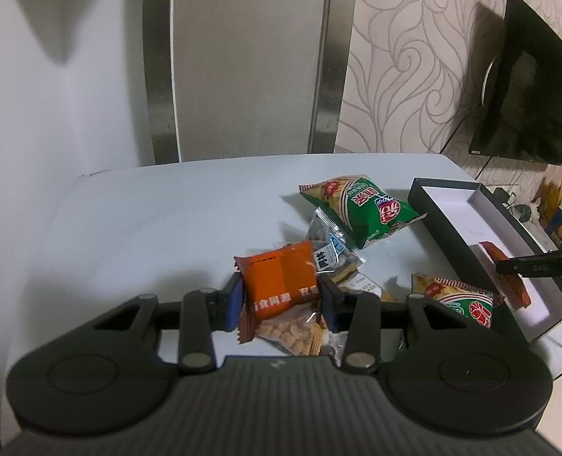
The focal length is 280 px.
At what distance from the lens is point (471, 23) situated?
44.6 centimetres

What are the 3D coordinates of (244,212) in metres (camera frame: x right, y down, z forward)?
(-0.046, -0.019, 0.352)

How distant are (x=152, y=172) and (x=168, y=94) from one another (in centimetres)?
14.6

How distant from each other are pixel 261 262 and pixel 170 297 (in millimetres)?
157

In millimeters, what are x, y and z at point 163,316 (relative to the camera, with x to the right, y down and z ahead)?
(-40, 31, 87)

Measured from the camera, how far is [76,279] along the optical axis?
243 mm

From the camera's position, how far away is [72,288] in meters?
0.23

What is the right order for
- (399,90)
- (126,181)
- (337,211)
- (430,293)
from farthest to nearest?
1. (399,90)
2. (126,181)
3. (337,211)
4. (430,293)

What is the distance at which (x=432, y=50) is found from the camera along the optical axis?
0.50m

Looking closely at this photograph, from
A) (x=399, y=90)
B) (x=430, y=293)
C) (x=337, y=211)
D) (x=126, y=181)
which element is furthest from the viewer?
(x=399, y=90)

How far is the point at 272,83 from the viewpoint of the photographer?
46.5 centimetres

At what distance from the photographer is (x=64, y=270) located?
0.813 ft

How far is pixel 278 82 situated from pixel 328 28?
14.0 cm

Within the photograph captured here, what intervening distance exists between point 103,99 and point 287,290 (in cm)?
54.5

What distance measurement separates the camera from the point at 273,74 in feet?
1.49

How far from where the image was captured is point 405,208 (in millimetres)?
300

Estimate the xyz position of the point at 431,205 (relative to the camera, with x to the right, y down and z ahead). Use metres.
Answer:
(0.206, -0.030, 0.345)

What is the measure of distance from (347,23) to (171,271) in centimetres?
48.7

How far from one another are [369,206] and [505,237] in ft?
0.91

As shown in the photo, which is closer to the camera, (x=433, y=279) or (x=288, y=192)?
(x=433, y=279)

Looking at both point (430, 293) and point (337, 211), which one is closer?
point (430, 293)

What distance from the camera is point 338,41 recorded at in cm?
41.6

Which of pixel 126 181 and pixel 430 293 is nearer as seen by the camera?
pixel 430 293
